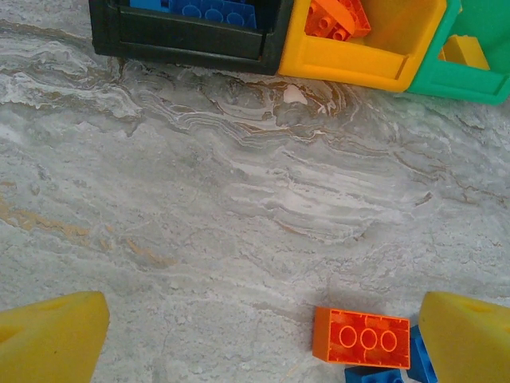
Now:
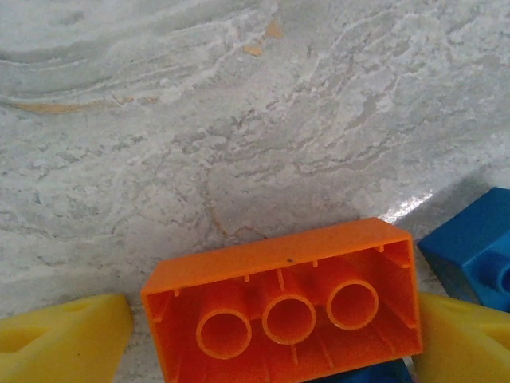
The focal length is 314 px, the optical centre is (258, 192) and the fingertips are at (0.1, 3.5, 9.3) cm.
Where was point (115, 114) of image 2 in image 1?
[309, 241]
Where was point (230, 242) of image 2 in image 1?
[331, 305]
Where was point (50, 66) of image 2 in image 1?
[295, 217]
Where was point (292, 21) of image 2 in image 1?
[369, 235]
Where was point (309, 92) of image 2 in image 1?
[369, 259]
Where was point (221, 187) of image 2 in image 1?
[334, 281]
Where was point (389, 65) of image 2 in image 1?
[395, 261]
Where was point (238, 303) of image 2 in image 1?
[353, 326]
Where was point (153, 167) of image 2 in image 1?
[314, 264]
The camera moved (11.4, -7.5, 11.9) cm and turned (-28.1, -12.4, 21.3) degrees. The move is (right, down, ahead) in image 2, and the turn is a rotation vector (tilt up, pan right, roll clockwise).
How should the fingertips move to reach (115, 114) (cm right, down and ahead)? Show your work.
Same point in image 1: (309, 241)
Lens distortion: small
Corrected for the turn = (309, 241) rotated by (28.1, 12.4, -21.3) degrees = (373, 44)
Disparity in x = 373 - 115 = 258 px
Pixels from centre = 373 - 258 = 115 px
Depth = (focal length * move right - pixels from centre * move ahead) / disparity = (314 * 11.4 - 115 * 11.9) / 258 = (3579.6 - 1368.5) / 258 = 2211.1 / 258 = 8.6 cm
Right of the camera = (x - centre x) * depth / focal length = (115 - 258) * 8.6 / 314 = -3.9 cm
Down from the camera = (y - centre y) * depth / focal length = (114 - 192) * 8.6 / 314 = -2.1 cm
Offset = (right, down, depth) - fingertips = (-3.9, -2.1, 8.6) - (0.1, 3.5, 9.3) = (-4.0, -5.6, -0.7) cm
Would the fingertips close on that exact spot? no
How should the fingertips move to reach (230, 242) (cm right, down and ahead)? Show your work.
Same point in image 1: (331, 305)
Lens distortion: small
Corrected for the turn = (331, 305) rotated by (28.1, 12.4, -21.3) degrees = (414, 102)
Disparity in x = 414 - 230 = 184 px
Pixels from centre = 414 - 258 = 156 px
Depth = (focal length * move right - pixels from centre * move ahead) / disparity = (314 * 11.4 - 156 * 11.9) / 184 = (3579.6 - 1856.4) / 184 = 1723.2 / 184 = 9.4 cm
Right of the camera = (x - centre x) * depth / focal length = (230 - 258) * 9.4 / 314 = -0.8 cm
Down from the camera = (y - centre y) * depth / focal length = (242 - 192) * 9.4 / 314 = 1.5 cm
Offset = (right, down, depth) - fingertips = (-0.8, 1.5, 9.4) - (0.1, 3.5, 9.3) = (-0.9, -2.0, 0.1) cm
Would the fingertips close on that exact spot? maybe
